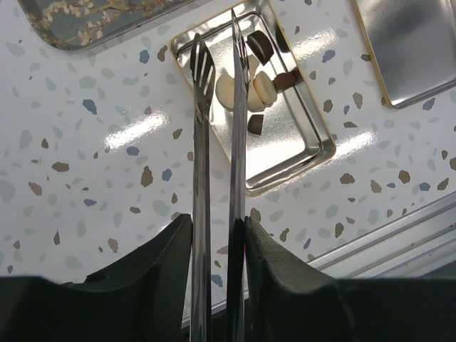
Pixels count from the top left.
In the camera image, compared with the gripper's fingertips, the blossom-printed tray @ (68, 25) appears higher.
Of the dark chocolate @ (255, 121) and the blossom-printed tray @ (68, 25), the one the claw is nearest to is the dark chocolate.
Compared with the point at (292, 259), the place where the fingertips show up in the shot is higher.
